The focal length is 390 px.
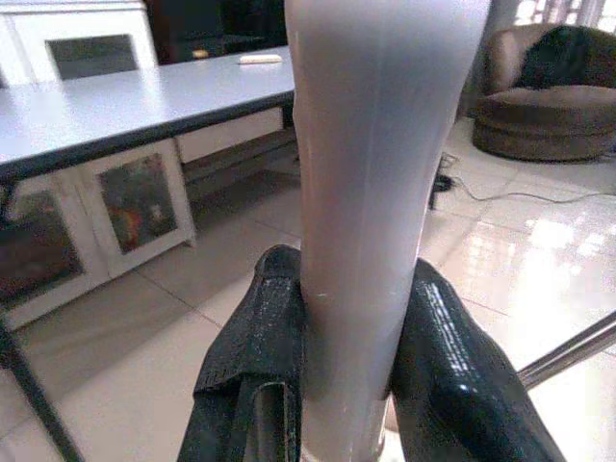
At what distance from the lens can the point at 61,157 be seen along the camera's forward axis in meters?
0.496

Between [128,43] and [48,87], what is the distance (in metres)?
0.346

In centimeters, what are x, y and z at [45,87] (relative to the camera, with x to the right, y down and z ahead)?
(-63.2, -35.2, 94.3)

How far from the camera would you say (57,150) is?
19.45 inches

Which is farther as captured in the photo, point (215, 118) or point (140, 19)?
point (140, 19)

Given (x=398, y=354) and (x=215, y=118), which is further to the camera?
(x=215, y=118)

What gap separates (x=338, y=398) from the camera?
0.080 meters

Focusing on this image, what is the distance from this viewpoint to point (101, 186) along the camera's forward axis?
120.5 cm

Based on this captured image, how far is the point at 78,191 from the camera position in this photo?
118.0 centimetres

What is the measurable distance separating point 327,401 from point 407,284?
31mm

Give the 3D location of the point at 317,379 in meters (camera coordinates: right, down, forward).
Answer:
(0.002, 0.029, 0.079)

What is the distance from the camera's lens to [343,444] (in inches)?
3.56

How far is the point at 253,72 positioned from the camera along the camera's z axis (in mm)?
949

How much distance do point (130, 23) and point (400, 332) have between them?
1.401 m

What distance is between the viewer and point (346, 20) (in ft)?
0.215

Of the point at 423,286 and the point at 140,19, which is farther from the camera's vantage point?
the point at 140,19

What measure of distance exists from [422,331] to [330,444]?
0.132 ft
